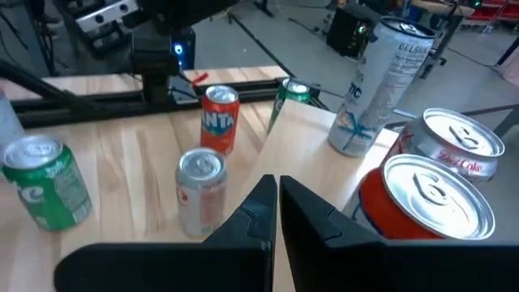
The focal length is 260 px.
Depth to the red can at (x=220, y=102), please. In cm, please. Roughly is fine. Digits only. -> 43
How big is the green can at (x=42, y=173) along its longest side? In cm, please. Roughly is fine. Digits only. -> 13
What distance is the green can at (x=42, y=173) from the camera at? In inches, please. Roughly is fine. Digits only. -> 11
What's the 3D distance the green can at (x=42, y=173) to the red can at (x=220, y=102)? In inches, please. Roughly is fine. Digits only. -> 10
